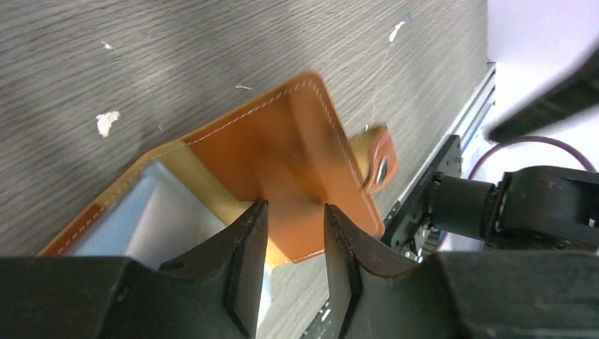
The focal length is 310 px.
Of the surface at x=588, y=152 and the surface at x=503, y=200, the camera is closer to the surface at x=503, y=200.
